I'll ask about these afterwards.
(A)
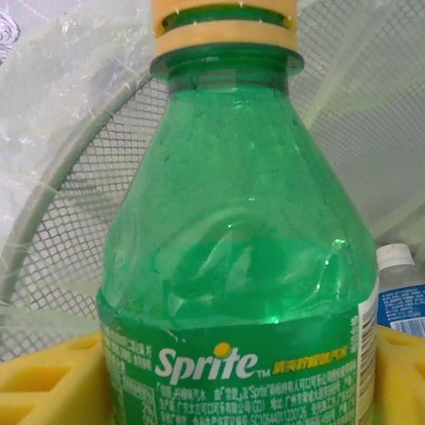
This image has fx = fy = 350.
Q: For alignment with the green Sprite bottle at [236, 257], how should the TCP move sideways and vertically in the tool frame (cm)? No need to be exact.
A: That's 0 cm to the left and 4 cm up.
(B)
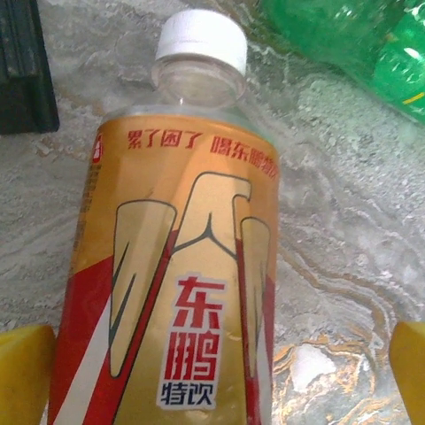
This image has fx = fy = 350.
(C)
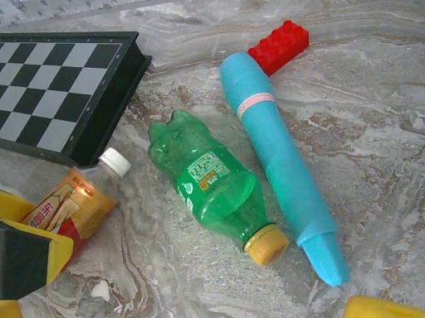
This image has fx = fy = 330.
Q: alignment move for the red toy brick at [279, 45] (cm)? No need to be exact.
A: Shift it 10 cm to the right and 7 cm up.
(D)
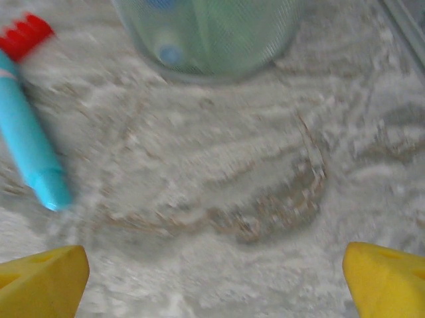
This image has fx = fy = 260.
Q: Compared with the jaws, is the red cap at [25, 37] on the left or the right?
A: Left, that's it.
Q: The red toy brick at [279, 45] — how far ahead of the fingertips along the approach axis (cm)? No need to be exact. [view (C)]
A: I'd say 30 cm.
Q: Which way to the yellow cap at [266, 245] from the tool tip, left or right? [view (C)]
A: Right, I think.
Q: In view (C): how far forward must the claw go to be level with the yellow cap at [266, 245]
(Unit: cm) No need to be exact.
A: Roughly 12 cm ahead of the tips.
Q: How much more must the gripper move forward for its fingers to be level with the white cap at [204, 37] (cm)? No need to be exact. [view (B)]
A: 4 cm from the fingertips.
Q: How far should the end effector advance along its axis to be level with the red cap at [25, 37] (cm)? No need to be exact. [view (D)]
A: I'd say 29 cm.
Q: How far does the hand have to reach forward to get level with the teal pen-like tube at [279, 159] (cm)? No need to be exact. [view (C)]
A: Approximately 19 cm.
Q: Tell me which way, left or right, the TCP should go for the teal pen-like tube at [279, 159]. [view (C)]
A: Right.
